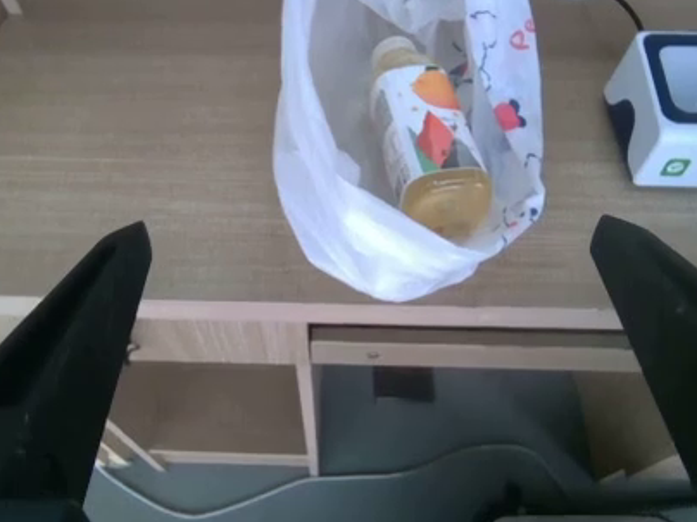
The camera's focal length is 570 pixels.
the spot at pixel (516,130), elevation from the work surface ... 5.4cm
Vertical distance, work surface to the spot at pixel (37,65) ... 0.0cm
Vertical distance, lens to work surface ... 35.2cm
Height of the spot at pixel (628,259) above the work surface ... 25.6cm
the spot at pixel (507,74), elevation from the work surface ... 6.1cm
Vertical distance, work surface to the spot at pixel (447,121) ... 6.4cm
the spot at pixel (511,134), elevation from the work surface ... 5.2cm
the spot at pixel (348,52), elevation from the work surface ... 1.6cm
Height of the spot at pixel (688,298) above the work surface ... 26.5cm
